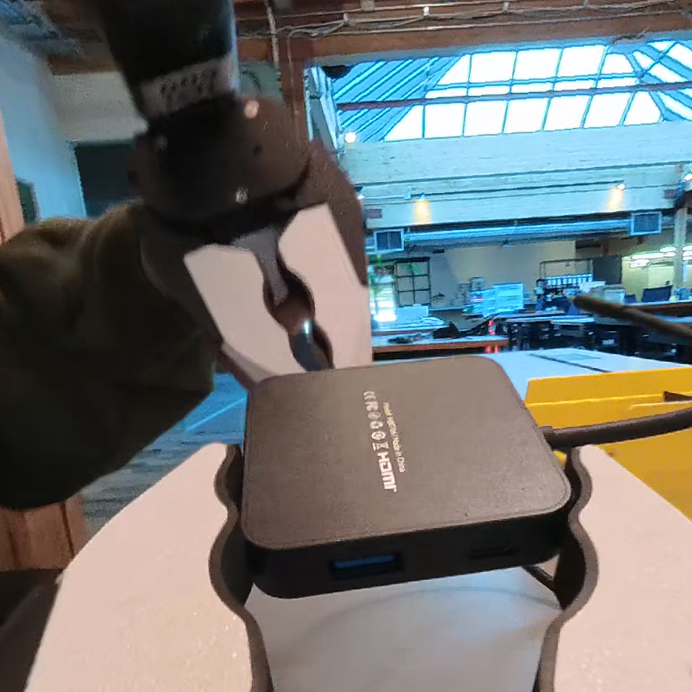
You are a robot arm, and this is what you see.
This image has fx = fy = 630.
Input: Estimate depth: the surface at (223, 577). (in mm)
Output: 90 millimeters
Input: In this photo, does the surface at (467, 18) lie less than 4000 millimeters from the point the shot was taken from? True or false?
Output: False
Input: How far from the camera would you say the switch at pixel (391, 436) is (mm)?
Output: 126 millimeters
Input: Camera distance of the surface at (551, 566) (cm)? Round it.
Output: 38 centimeters
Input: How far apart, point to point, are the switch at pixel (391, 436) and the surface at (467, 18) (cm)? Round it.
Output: 590 centimeters
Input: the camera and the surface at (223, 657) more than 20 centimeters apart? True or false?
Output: False
